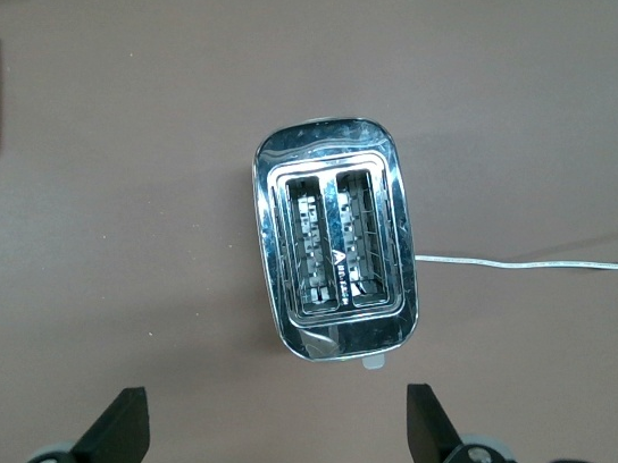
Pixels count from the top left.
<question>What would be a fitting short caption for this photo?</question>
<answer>Shiny two-slot toaster from above</answer>
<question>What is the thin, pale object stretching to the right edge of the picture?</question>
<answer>A power cord</answer>
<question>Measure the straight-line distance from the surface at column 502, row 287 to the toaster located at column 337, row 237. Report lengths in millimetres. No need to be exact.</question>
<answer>~320mm</answer>
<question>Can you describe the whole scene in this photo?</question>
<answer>A shiny metallic toaster with two slots is seen from above on a plain grey-brown surface. A pale cord runs from it to the right edge, and the two dark fingers of a gripper show at the bottom. A few tiny pale specks are scattered on the surface.</answer>
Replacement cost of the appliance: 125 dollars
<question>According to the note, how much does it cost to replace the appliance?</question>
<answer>125 dollars</answer>
